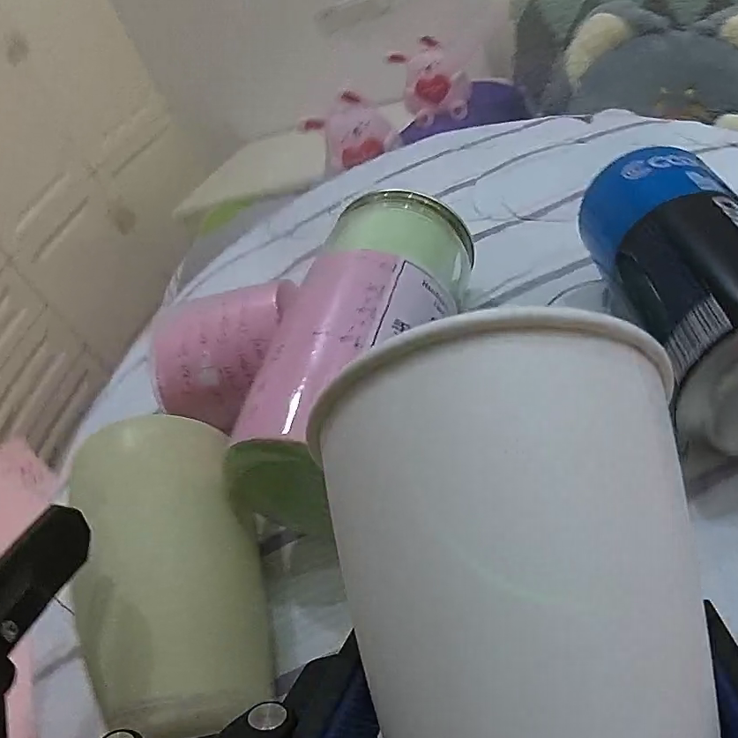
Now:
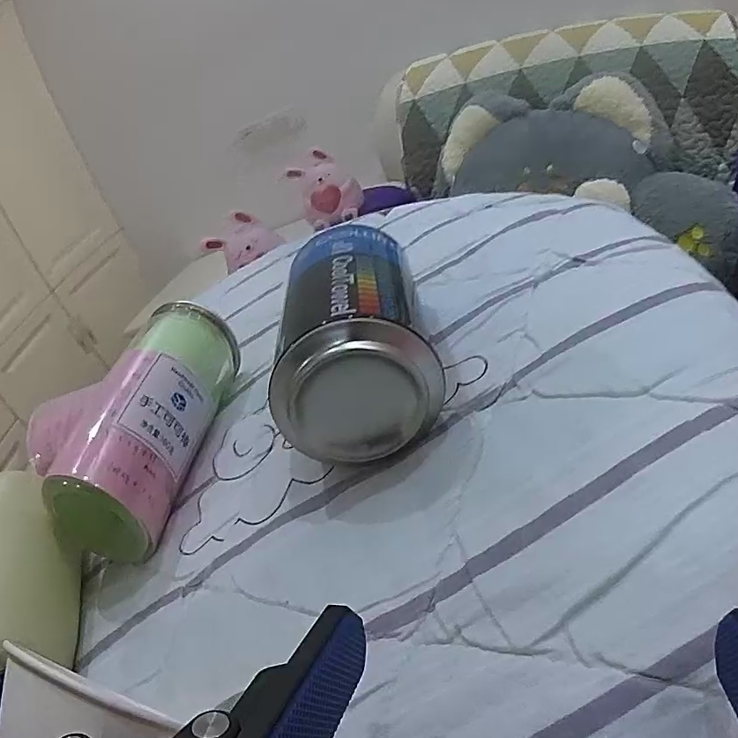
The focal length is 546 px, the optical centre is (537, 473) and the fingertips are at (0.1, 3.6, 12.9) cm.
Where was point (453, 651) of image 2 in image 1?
out of view
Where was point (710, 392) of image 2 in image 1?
out of view
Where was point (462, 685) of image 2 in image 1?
out of view
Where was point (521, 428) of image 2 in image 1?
out of view
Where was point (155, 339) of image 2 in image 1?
[367, 237]
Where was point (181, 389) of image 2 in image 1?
[436, 311]
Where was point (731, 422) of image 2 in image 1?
out of view
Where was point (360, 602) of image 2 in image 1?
out of view
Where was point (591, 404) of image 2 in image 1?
out of view
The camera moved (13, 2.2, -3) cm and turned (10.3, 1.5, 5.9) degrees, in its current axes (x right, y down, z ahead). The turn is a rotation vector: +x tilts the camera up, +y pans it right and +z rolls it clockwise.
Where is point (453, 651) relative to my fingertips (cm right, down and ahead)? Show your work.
In image 1: out of view, so can't triangulate
Depth by eye: about 14.3 cm
Right of the camera: about -2.3 cm
Down from the camera: about 4.9 cm
From the fingertips = (right, down, depth) - fingertips = (-2.3, 4.9, 14.3) - (0.1, 3.6, 12.9) = (-2.4, 1.3, 1.4) cm
Between the fingers? maybe
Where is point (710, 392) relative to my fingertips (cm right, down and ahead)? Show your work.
In image 1: out of view, so can't triangulate
Depth by eye: about 18.3 cm
Right of the camera: about 6.1 cm
Down from the camera: about -2.8 cm
From the fingertips = (right, down, depth) - fingertips = (6.1, -2.8, 18.3) - (0.1, 3.6, 12.9) = (6.0, -6.4, 5.4) cm
Between the fingers? no
